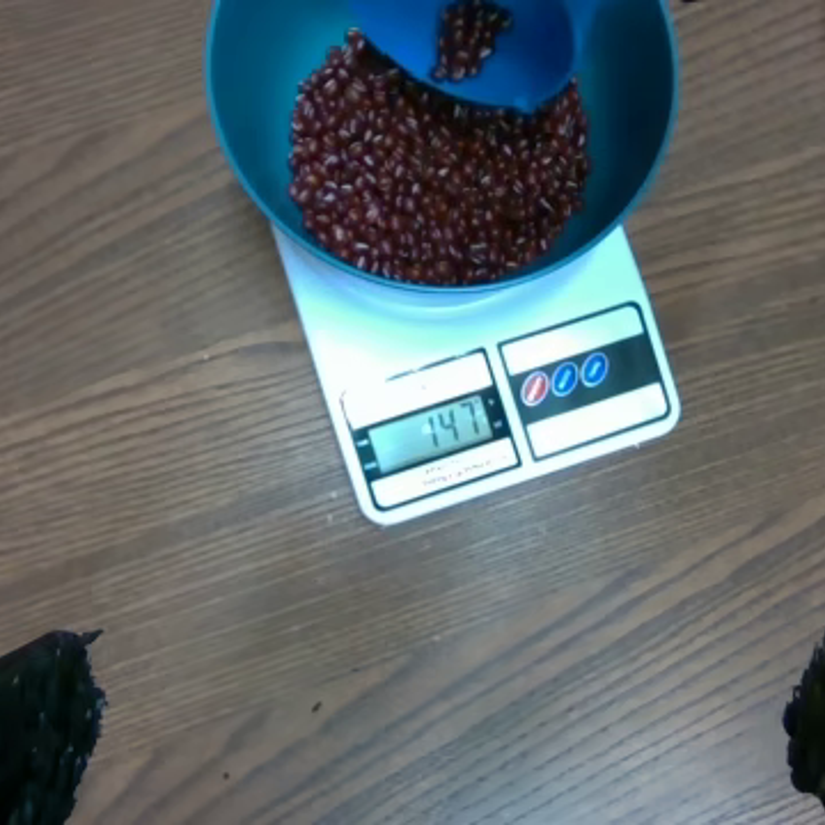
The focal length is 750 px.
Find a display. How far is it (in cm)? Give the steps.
Position in the image: (445, 427)
Edges: (374, 451), (487, 415)
Span in the image = sqrt((487 - 374)^2 + (451 - 415)^2) = 119 px
Real span: about 5.3 cm
Depth = focal length * real span / span in the image = 750 * 5.3 / 119 = 33.4 cm
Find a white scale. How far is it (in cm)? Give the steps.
Position in the image: (496, 386)
Edges: (319, 381), (643, 282)
Span in the image = sqrt((643 - 319)^2 + (381 - 282)^2) = 339 px
Real span: about 15.4 cm
Depth = focal length * real span / span in the image = 750 * 15.4 / 339 = 34.1 cm
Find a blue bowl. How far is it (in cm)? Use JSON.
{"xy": [271, 35], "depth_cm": 29.1}
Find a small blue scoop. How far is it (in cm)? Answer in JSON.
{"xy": [532, 65], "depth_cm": 31.0}
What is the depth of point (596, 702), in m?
0.342
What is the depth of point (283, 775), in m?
0.330
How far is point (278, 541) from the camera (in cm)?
34.1
